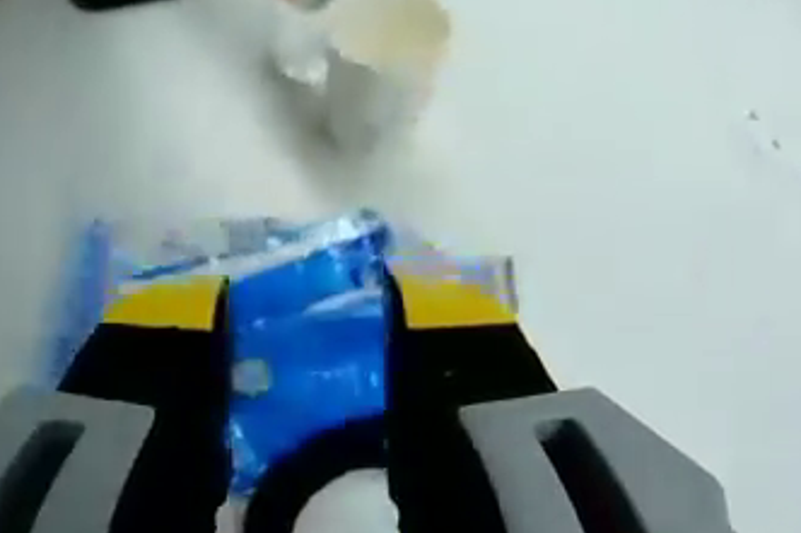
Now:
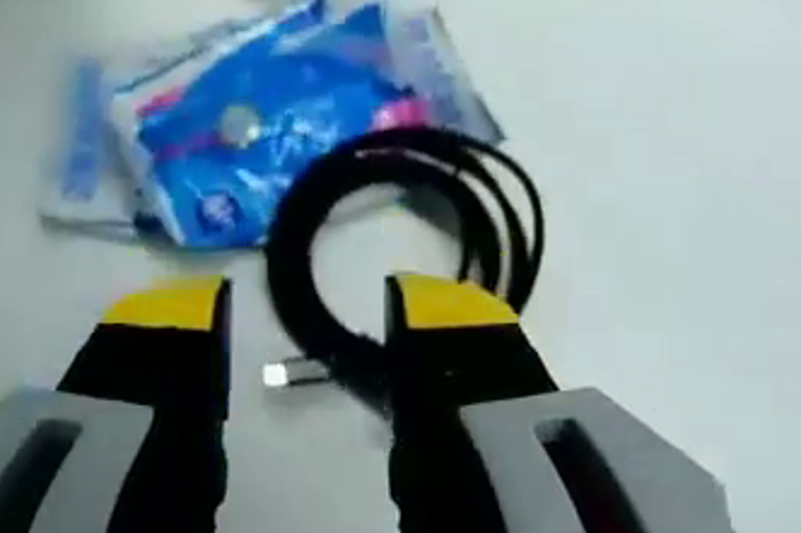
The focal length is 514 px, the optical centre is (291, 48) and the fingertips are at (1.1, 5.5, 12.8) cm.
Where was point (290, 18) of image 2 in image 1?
[344, 241]
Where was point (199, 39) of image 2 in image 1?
[232, 233]
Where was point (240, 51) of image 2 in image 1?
[274, 274]
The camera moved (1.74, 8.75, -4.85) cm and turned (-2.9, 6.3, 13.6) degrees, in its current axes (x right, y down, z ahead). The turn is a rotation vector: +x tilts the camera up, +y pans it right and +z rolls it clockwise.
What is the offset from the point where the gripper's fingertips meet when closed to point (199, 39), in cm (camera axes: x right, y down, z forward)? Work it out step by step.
Same point in image 1: (232, 233)
Lens distortion: small
Without the rotation = (232, 233) rotated by (2.9, -6.3, -13.6) degrees = (218, 222)
Parallax in y = 222 - 39 = 183 px
Pixels from centre = 222 - 48 = 174 px
Depth = (focal length * move down - pixels from centre * move ahead) / parallax = (514 * 8.75 - 174 * (-4.85)) / 183 = (4497.5 - (-843.9)) / 183 = 5341.4 / 183 = 29.2 cm
Right of the camera = (x - centre x) * depth / focal length = (199 - 291) * 29.2 / 514 = -5.2 cm
Down from the camera = (y - centre y) * depth / focal length = (39 - 48) * 29.2 / 514 = -0.5 cm
From the fingertips = (right, down, depth) - fingertips = (-5.2, -0.5, 29.2) - (1.1, 5.5, 12.8) = (-6.3, -6.0, 16.4) cm
If I closed now, would that point be between the fingertips? no
